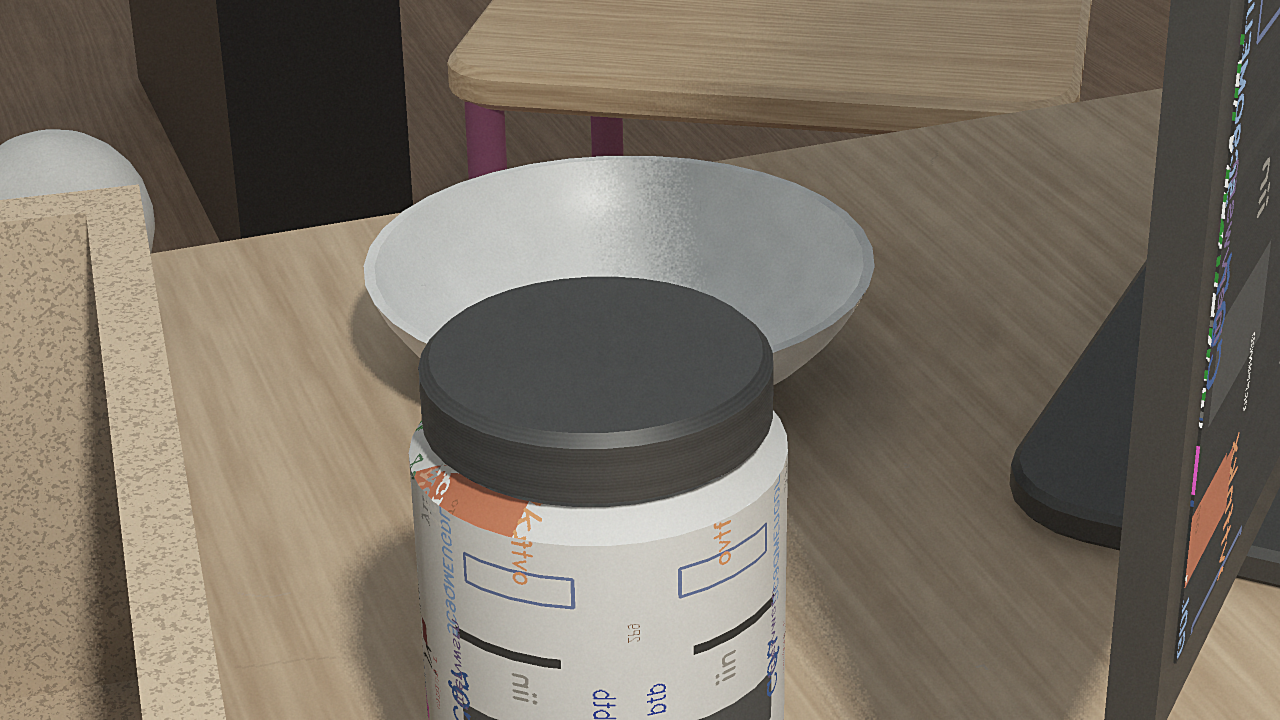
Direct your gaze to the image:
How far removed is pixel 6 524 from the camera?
0.521 m

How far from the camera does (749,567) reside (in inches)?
17.17

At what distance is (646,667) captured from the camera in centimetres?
43.2

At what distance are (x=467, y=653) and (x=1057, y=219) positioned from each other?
377 millimetres

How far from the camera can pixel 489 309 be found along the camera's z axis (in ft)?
1.494

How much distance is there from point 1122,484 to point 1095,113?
27.1 centimetres

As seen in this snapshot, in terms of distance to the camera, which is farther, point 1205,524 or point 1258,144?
point 1205,524

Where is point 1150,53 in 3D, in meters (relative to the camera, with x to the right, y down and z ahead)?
(0.625, -0.375, 2.926)

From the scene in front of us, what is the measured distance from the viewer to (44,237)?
1.617 ft

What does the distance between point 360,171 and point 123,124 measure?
21.30 inches

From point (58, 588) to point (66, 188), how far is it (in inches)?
7.18

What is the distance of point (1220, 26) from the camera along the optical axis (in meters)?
0.320

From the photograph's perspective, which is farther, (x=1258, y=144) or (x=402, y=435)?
(x=402, y=435)

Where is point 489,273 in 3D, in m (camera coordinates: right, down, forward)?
(-0.045, -0.026, 0.707)

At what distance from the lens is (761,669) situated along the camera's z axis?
1.480ft

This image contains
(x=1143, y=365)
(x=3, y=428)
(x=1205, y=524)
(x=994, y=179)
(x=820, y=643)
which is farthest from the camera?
(x=994, y=179)

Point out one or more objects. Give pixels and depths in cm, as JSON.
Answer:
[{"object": "jar", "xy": [600, 508], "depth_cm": 42.0}]

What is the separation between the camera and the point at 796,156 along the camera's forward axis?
2.669ft
